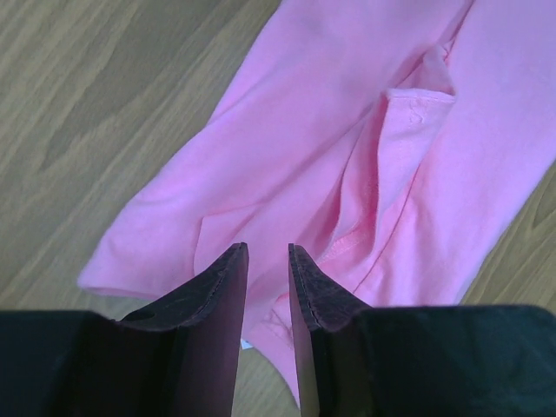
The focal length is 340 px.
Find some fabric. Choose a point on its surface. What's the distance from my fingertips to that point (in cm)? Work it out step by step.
Where the fingertips would meet: pixel (267, 250), depth ≈ 14.9 cm
Fabric: pixel (379, 134), depth ≈ 18.1 cm
Ahead = object depth − fingertip depth = 18.1 − 14.9 = 3.2 cm
Right of the fingertips ≈ 5.8 cm
Down from the fingertips ≈ -5.8 cm
Straight-line distance = √(ahead² + right² + down²) = √(3.2² + 5.8² + (-5.8)²) = 8.8 cm
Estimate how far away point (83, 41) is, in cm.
19.3
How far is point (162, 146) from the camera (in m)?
0.202
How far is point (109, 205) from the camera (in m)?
0.200
